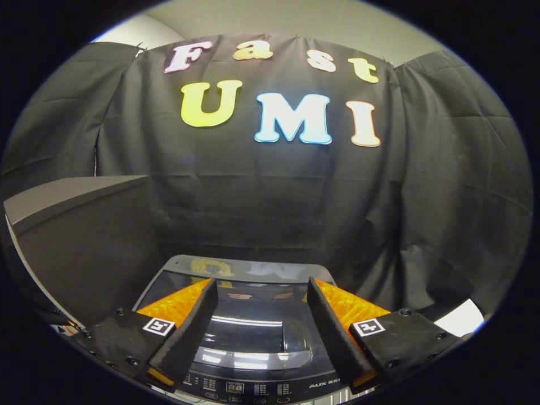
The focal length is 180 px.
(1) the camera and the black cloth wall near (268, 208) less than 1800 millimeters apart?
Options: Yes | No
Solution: Yes
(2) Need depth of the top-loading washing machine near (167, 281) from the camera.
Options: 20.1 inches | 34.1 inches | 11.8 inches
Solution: 11.8 inches
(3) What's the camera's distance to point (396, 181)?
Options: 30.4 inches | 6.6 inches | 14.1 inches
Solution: 30.4 inches
